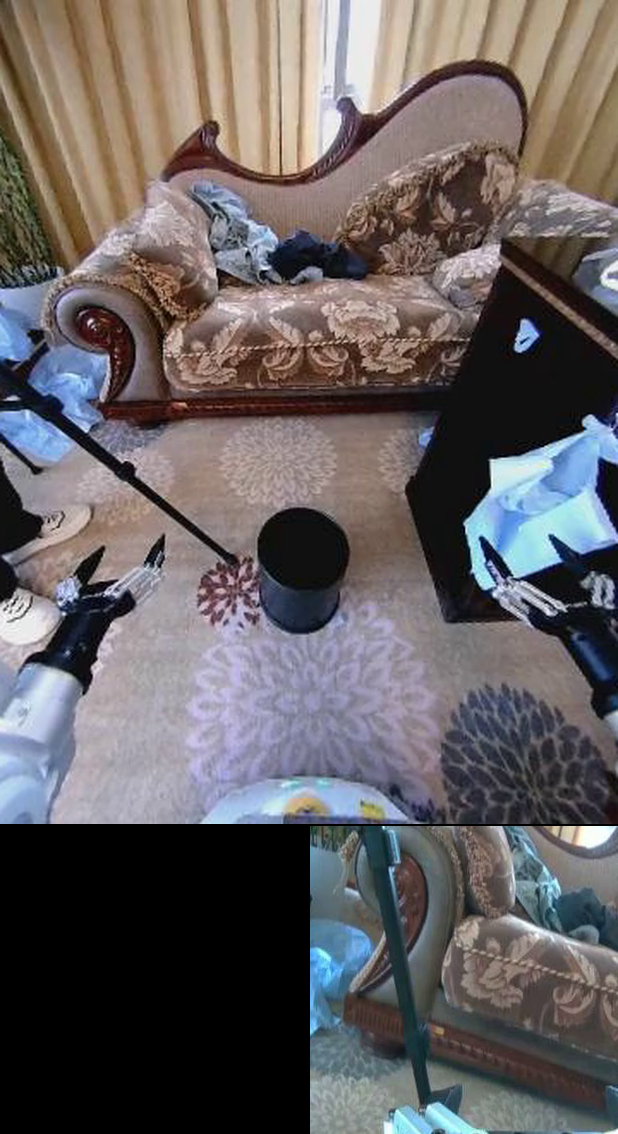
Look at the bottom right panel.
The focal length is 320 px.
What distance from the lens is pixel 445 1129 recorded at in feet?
0.488

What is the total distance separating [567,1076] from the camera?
1.090 m

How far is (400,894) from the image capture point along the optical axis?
3.322 feet

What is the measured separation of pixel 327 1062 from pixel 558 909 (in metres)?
1.005

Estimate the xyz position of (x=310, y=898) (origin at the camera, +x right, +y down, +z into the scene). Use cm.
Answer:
(-66.8, -27.2, 157.5)

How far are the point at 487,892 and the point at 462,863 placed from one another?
10.2 cm

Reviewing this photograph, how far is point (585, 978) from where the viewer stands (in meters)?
0.955

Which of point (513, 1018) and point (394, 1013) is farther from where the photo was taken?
point (394, 1013)

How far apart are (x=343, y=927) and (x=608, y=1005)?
107.3 centimetres

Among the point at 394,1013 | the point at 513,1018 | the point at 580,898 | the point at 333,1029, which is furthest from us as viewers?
the point at 580,898

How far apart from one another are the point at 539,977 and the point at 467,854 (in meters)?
0.366

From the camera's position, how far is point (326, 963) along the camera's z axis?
1.330 meters

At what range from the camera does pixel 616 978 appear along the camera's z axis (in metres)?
0.963

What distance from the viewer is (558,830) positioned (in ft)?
7.639

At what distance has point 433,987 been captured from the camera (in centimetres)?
108.5

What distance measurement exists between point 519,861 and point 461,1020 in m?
0.748

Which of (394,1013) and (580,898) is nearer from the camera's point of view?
(394,1013)

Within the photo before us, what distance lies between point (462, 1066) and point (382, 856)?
34.55 inches

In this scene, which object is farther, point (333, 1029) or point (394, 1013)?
point (333, 1029)

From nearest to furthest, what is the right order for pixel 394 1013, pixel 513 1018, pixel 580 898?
pixel 513 1018 → pixel 394 1013 → pixel 580 898

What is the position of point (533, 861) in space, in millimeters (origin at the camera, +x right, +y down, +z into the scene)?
(342, -438, 1563)

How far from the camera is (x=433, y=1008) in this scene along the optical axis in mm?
1111

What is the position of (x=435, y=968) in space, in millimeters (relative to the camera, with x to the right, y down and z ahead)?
(-84, -27, 1060)
